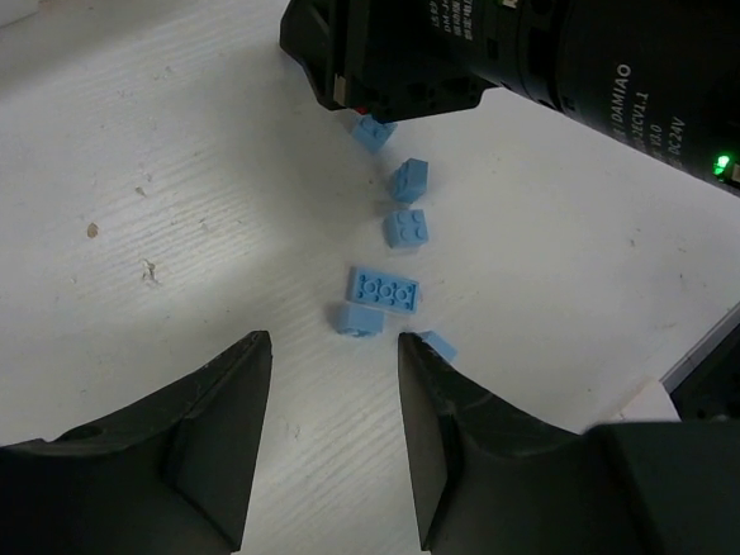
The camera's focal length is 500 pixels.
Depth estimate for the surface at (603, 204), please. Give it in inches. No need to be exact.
12
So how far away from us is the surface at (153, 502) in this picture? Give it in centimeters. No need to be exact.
6
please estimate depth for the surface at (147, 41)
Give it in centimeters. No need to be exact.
21
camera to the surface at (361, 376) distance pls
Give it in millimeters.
220
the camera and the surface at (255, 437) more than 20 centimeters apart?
no
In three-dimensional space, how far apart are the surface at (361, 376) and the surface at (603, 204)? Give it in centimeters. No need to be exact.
18
